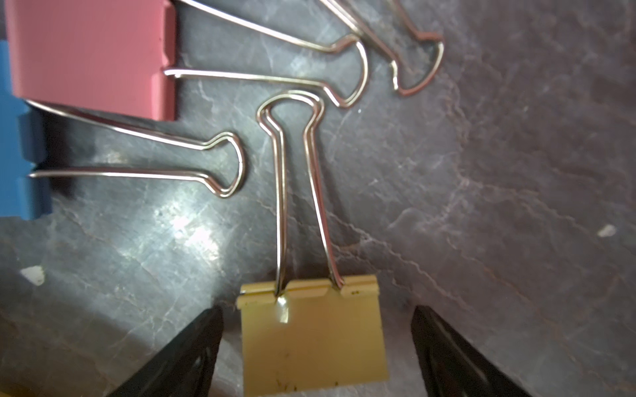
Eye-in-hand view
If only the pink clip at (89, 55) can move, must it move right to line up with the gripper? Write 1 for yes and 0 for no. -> 1
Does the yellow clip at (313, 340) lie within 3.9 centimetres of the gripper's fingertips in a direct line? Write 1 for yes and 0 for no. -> 1
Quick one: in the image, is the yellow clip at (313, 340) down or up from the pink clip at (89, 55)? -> Down.
